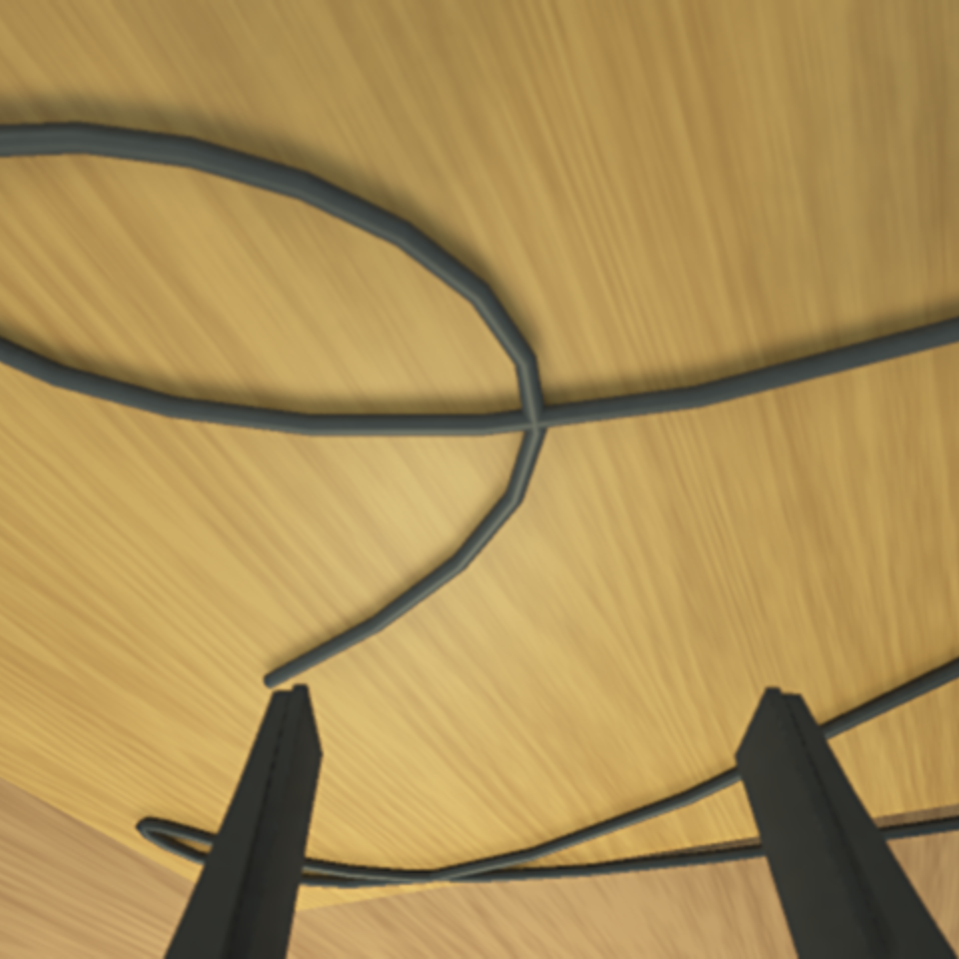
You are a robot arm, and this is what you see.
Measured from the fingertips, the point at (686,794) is five inches away.
